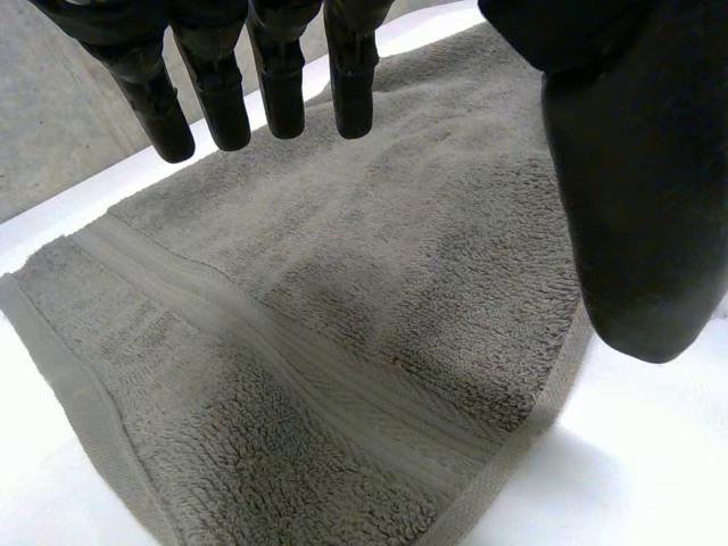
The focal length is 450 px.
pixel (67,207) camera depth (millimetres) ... 563
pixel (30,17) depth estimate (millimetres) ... 559
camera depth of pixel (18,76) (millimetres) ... 567
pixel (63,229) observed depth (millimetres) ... 500
